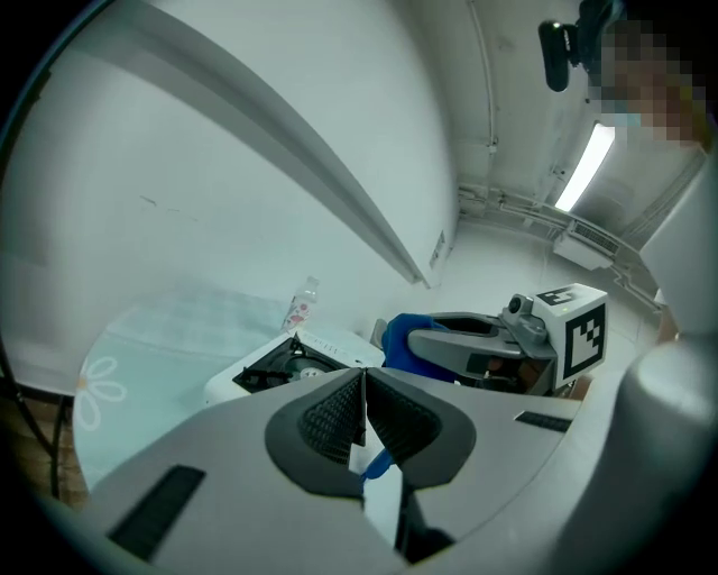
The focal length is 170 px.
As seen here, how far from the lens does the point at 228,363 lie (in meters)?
0.30

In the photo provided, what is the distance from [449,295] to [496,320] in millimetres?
2963

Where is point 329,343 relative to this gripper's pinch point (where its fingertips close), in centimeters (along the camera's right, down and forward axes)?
(-9.3, 10.7, 36.2)

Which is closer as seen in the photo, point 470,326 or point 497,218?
point 470,326

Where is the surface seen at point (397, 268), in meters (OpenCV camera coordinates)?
(0.427, -0.202, 1.836)

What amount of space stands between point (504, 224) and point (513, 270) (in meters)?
0.87

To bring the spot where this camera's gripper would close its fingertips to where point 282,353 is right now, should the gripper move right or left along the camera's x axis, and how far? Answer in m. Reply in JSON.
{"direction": "left", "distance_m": 0.165}

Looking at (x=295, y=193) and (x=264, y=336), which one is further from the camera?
(x=295, y=193)

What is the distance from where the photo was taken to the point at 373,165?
2.588 feet

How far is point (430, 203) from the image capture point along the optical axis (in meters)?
1.55

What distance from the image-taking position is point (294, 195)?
0.70 metres

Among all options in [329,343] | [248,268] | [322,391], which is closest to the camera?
[322,391]

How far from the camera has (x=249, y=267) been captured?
0.67 metres

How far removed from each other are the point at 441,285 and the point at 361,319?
1.94 meters

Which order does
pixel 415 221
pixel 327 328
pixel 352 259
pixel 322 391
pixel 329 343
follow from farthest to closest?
1. pixel 415 221
2. pixel 352 259
3. pixel 327 328
4. pixel 329 343
5. pixel 322 391

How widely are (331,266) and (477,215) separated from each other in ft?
10.02

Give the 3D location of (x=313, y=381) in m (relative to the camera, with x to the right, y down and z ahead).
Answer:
(-0.024, 0.051, 0.083)

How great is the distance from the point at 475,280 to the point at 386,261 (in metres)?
2.01

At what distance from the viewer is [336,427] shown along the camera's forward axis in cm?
7.1

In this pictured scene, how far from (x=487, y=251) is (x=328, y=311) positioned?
9.774 ft

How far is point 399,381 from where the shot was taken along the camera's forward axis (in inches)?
3.25

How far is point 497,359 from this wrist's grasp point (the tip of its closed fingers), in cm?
10.6

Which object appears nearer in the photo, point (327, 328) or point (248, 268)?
point (248, 268)

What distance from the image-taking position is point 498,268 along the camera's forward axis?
2.42m

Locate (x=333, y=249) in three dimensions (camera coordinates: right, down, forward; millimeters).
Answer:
(-155, -231, 1027)

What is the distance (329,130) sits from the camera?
20.80 inches

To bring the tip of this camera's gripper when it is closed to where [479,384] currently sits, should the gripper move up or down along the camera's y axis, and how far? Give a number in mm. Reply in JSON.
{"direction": "down", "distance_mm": 47}
